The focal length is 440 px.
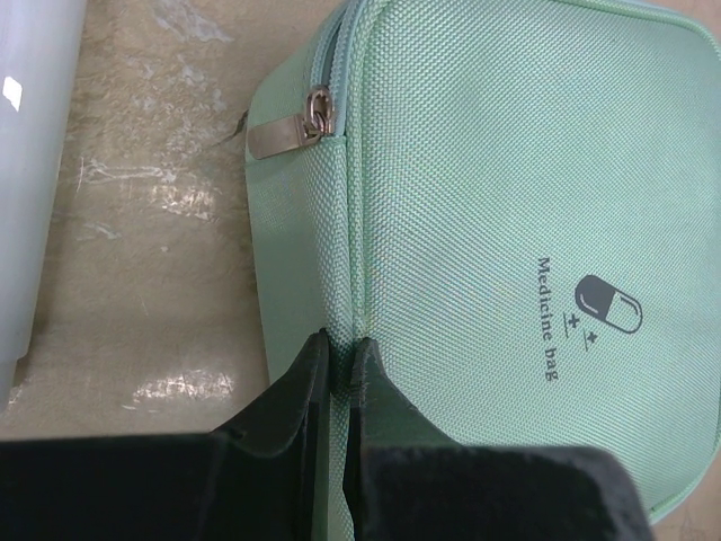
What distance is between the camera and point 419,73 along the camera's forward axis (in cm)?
13.6

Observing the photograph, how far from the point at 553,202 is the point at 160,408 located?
18.6 centimetres

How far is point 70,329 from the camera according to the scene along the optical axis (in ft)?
0.563

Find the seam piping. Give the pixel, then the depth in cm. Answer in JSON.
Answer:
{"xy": [339, 344], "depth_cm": 13.4}

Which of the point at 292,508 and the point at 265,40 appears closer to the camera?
the point at 292,508

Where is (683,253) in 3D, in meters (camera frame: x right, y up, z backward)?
(0.153, 0.010, -0.211)

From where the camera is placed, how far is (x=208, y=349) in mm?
199

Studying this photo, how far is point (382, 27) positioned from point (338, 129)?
0.110ft

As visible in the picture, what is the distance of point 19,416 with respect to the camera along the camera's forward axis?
6.55 inches

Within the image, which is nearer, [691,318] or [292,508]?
[292,508]

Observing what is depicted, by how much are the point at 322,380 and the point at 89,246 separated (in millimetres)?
125

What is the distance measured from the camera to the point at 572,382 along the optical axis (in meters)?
0.186

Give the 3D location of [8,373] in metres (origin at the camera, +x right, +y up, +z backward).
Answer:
(-0.122, -0.034, -0.148)

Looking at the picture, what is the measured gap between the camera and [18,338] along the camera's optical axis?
14.6 cm

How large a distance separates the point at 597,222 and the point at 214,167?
6.53 inches

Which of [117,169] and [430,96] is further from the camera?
[117,169]

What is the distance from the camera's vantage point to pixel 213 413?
0.666ft

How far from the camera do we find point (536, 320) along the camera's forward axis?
173 mm
